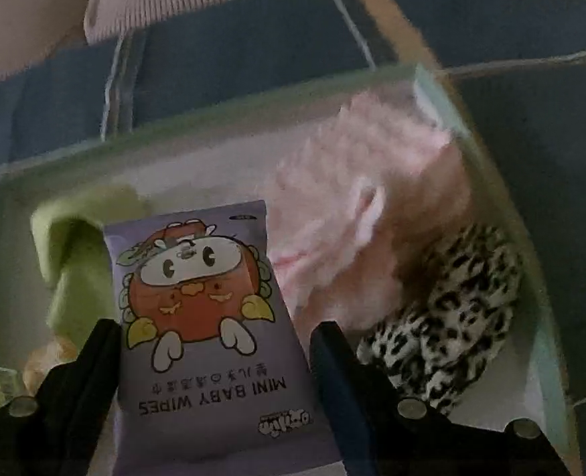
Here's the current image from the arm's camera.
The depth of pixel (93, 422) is 76 mm.
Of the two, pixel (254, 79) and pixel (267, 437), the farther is pixel (254, 79).
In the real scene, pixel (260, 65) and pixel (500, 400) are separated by 255 mm, point to point.
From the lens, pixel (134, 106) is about 270 mm away.
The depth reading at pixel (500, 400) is 164 mm.
